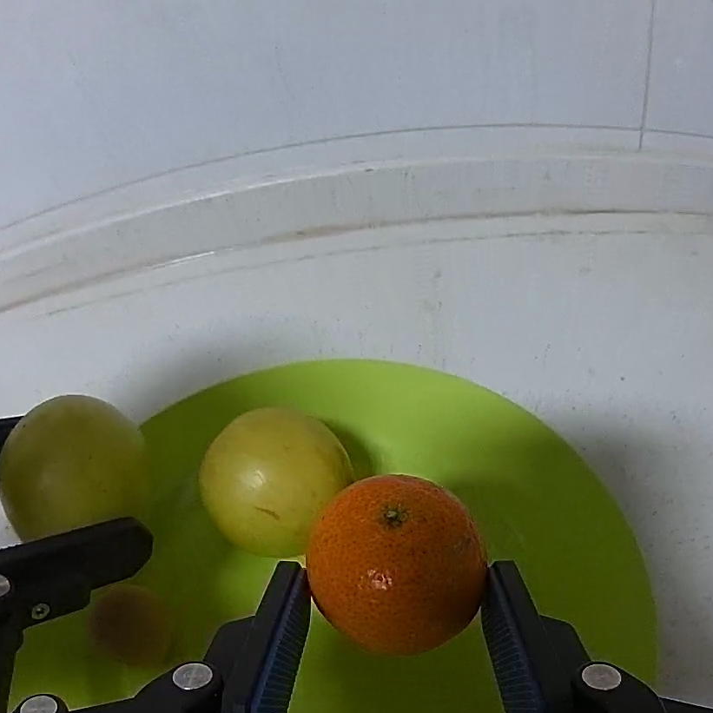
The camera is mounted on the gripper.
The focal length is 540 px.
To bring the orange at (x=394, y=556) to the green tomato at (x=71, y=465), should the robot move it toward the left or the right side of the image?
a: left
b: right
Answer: a: left
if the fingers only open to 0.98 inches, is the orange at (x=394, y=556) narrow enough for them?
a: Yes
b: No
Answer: b: No
